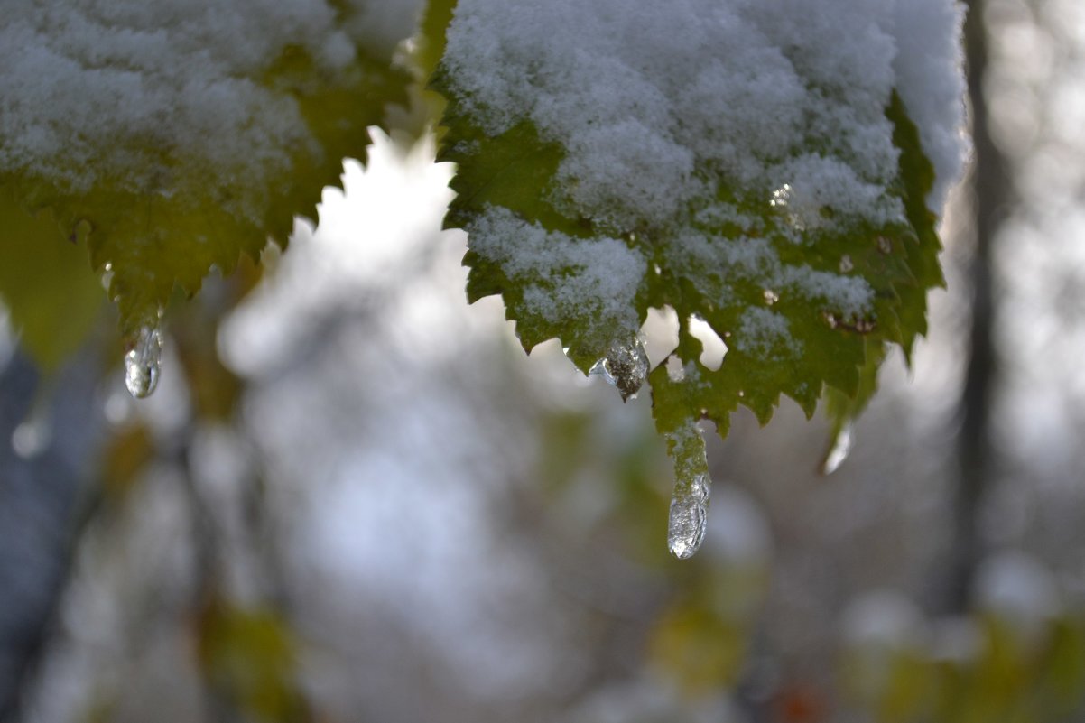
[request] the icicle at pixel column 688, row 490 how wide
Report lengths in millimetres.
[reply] 4 mm.
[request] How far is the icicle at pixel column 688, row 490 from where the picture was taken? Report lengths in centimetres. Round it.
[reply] 13 cm.
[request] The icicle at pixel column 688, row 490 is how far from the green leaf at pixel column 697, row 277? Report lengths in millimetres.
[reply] 22 mm.
